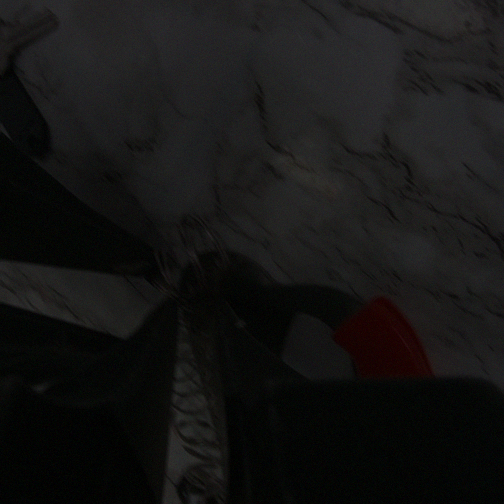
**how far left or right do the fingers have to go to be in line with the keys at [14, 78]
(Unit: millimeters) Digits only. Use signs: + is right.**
-79

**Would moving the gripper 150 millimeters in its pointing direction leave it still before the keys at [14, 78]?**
No

